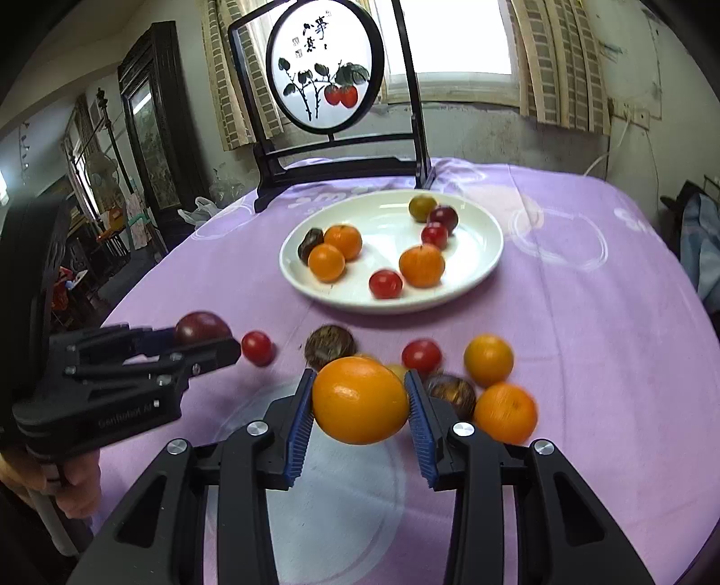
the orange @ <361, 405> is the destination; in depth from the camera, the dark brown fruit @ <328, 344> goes closer
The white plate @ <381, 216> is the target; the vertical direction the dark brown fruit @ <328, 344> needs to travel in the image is up.
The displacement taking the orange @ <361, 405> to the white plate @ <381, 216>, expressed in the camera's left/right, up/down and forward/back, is 2.9cm right, 16.7cm up and 29.8cm forward.
